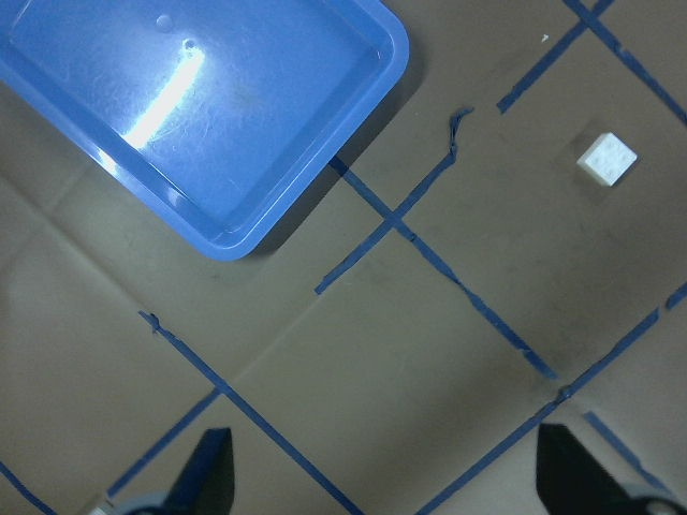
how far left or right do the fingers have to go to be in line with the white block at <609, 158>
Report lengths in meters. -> Right 0.212 m.
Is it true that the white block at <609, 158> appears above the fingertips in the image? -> Yes.
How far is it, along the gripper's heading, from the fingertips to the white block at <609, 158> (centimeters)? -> 28.0 cm.
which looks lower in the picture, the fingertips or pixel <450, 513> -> Pixel <450, 513>.
